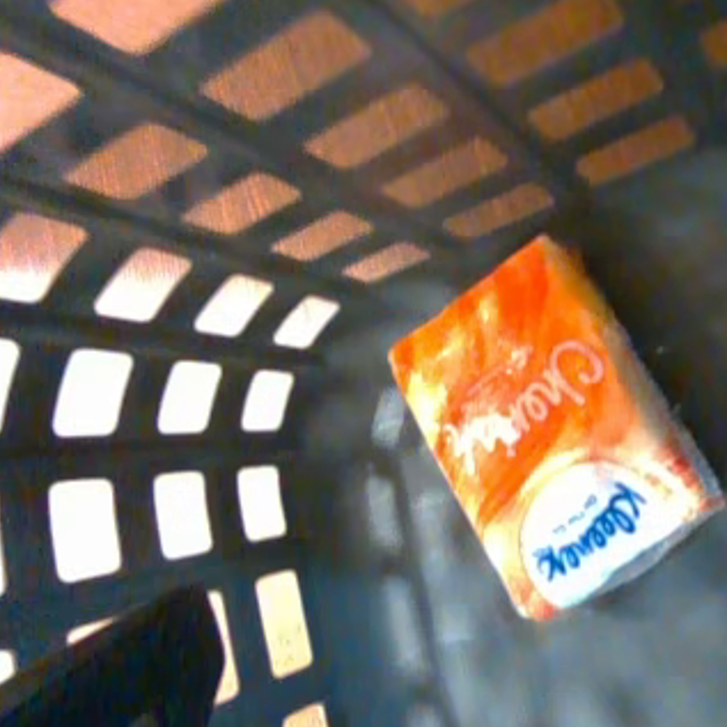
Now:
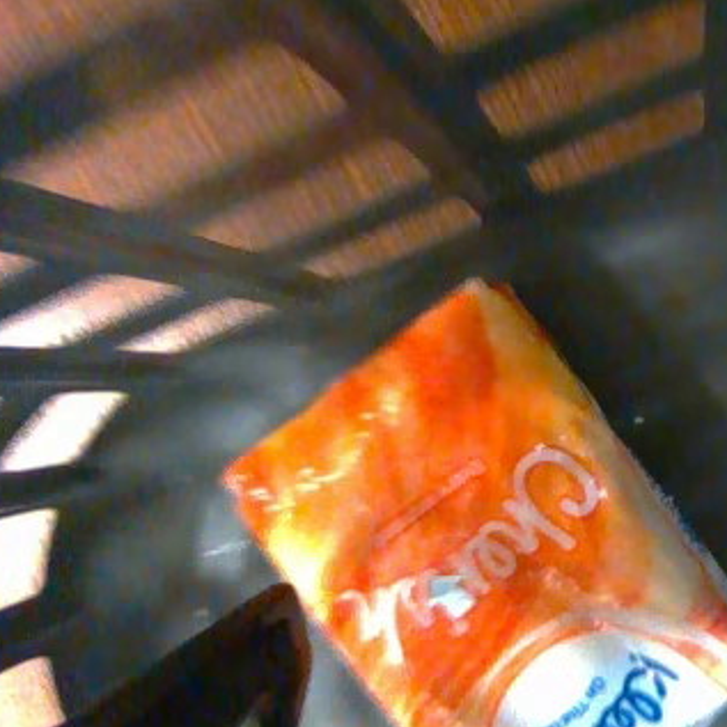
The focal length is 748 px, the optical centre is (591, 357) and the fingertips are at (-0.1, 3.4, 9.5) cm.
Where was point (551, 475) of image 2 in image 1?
[574, 357]
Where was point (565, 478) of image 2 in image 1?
[583, 359]
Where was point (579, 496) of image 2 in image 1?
[590, 371]
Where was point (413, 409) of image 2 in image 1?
[496, 313]
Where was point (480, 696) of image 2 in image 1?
[519, 499]
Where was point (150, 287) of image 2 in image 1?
[359, 226]
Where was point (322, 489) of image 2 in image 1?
[440, 361]
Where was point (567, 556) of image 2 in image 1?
[579, 409]
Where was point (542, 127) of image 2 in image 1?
[571, 138]
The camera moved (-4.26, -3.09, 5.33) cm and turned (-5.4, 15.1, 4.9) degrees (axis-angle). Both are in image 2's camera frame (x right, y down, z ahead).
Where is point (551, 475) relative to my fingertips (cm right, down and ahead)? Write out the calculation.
Match in image 1: (574, 357)
Lens distortion: small
Corrected for the turn = (574, 357) rotated by (5.4, -15.1, -4.9) degrees = (367, 295)
Parallax in x = 367 - 551 = -184 px
Pixels from centre = 367 - 591 = -224 px
Depth = (focal length * move right - pixels from centre * move ahead) / parallax = (748 * (-4.26) - (-224) * 5.33) / (-184) = (-3186.48 - (-1193.92)) / (-184) = -1992.56 / (-184) = 10.8 cm
Right of the camera = (x - centre x) * depth / focal length = (551 - 591) * 10.8 / 748 = -0.6 cm
Down from the camera = (y - centre y) * depth / focal length = (475 - 357) * 10.8 / 748 = 1.7 cm
From the fingertips = (right, down, depth) - fingertips = (-0.6, 1.7, 10.8) - (-0.1, 3.4, 9.5) = (-0.5, -1.7, 1.3) cm
Between the fingers? no
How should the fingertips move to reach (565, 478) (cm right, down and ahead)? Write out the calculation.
Match in image 1: (583, 359)
Lens distortion: small
Corrected for the turn = (583, 359) rotated by (5.4, -15.1, -4.9) degrees = (377, 296)
Parallax in x = 377 - 565 = -188 px
Pixels from centre = 377 - 591 = -214 px
Depth = (focal length * move right - pixels from centre * move ahead) / parallax = (748 * (-4.26) - (-214) * 5.33) / (-188) = (-3186.48 - (-1140.62)) / (-188) = -2045.86 / (-188) = 10.9 cm
Right of the camera = (x - centre x) * depth / focal length = (565 - 591) * 10.9 / 748 = -0.4 cm
Down from the camera = (y - centre y) * depth / focal length = (478 - 357) * 10.9 / 748 = 1.8 cm
From the fingertips = (right, down, depth) - fingertips = (-0.4, 1.8, 10.9) - (-0.1, 3.4, 9.5) = (-0.3, -1.6, 1.4) cm
Between the fingers? no
